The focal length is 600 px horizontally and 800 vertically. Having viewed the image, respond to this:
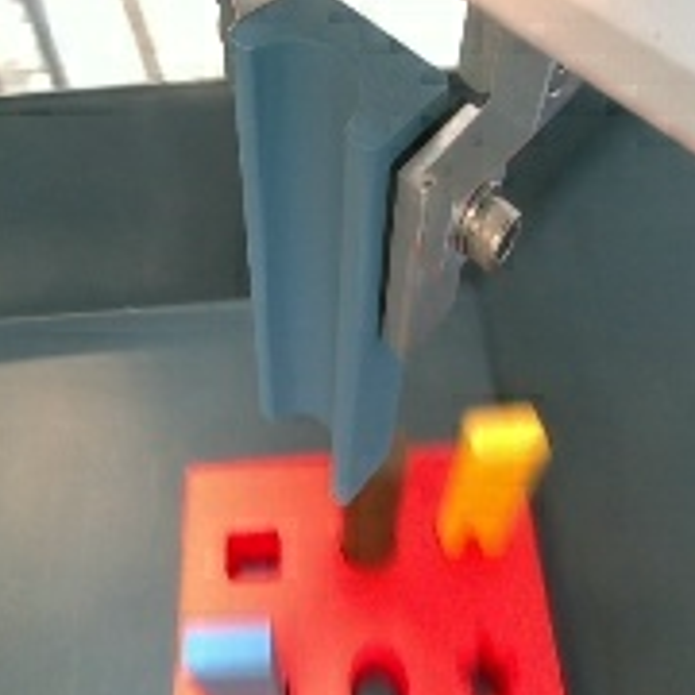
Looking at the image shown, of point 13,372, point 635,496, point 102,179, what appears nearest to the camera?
point 635,496

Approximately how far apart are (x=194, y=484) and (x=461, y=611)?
0.186m

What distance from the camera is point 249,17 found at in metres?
0.124

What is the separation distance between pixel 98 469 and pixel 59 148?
187mm

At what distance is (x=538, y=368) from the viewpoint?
1.558 ft

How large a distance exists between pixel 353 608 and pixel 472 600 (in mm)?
75

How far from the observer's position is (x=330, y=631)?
1.207 ft

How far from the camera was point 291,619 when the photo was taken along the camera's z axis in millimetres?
370

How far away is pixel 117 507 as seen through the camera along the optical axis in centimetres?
45.2

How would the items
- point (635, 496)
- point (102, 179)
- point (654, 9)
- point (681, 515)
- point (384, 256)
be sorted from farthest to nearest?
point (102, 179)
point (635, 496)
point (681, 515)
point (384, 256)
point (654, 9)

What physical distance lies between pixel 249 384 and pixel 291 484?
4.49 inches

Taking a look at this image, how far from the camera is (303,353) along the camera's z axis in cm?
17.3

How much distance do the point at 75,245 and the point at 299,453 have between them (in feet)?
0.747

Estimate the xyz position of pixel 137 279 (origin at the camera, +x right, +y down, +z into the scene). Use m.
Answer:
(-0.184, -0.044, 0.517)

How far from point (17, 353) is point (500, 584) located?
421 millimetres

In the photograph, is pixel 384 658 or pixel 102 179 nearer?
pixel 384 658

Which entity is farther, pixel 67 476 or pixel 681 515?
pixel 67 476

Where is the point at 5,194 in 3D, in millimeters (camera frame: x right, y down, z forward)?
(-268, -90, 458)

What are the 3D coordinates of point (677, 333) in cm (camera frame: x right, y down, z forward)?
(21.2, -0.6, 39.7)

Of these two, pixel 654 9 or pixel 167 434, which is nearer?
pixel 654 9

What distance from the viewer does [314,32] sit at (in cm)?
12.1

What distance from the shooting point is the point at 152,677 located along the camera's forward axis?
0.400 meters

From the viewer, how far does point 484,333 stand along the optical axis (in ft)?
1.736
